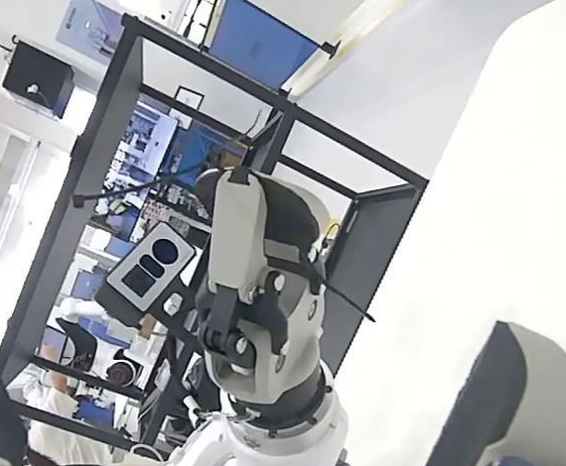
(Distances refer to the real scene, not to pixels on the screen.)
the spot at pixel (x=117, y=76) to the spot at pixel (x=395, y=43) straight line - 233 centimetres.
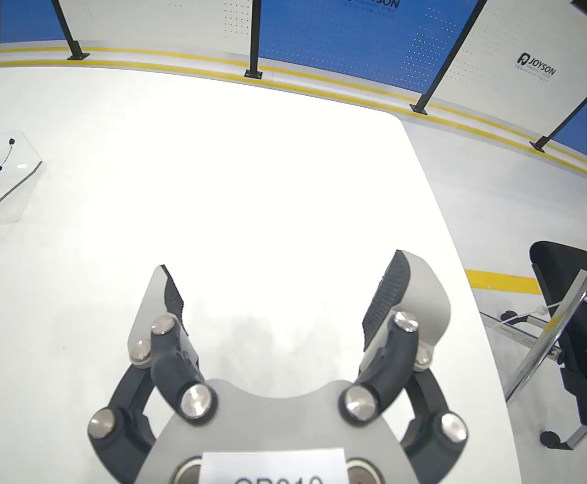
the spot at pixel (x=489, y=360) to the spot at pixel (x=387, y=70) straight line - 233 centimetres.
